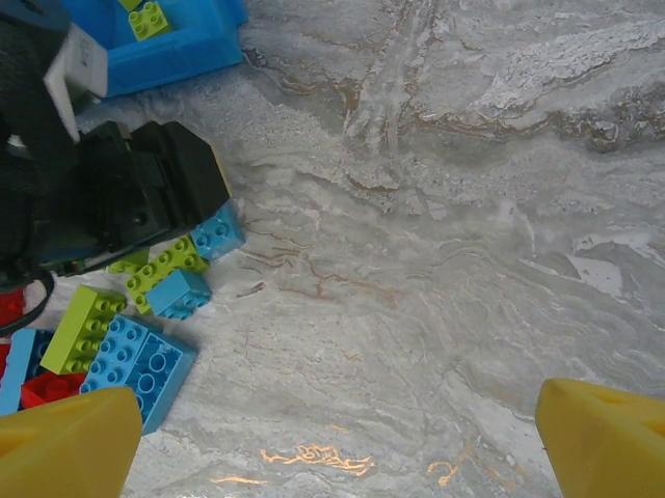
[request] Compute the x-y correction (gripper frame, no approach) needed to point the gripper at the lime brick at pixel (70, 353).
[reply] left by 0.192 m / down by 0.120 m
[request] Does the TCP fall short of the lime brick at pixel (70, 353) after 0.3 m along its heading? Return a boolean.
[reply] false
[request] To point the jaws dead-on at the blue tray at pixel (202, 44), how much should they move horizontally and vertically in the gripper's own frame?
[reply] left by 0.100 m / up by 0.083 m
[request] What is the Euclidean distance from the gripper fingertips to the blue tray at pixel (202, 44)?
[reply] 0.304 m
